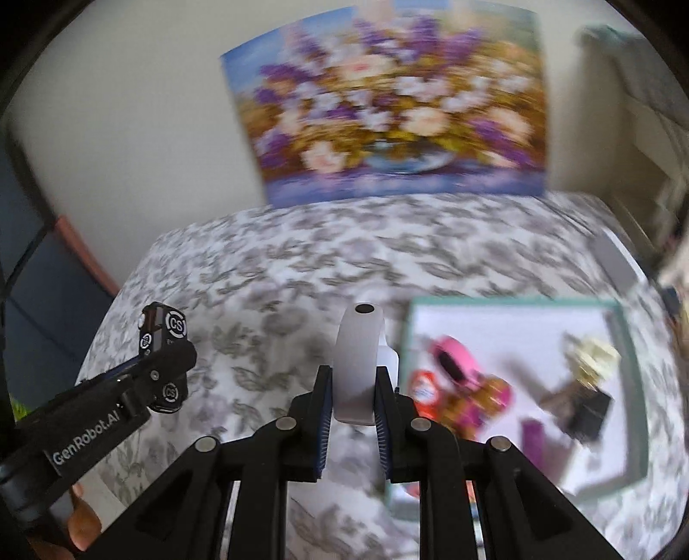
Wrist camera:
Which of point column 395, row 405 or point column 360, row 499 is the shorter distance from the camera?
point column 395, row 405
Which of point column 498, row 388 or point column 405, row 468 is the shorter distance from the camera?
point column 405, row 468
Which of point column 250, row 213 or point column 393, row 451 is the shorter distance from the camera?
point column 393, row 451
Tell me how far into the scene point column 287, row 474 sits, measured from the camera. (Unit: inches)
approx. 2.7 inches
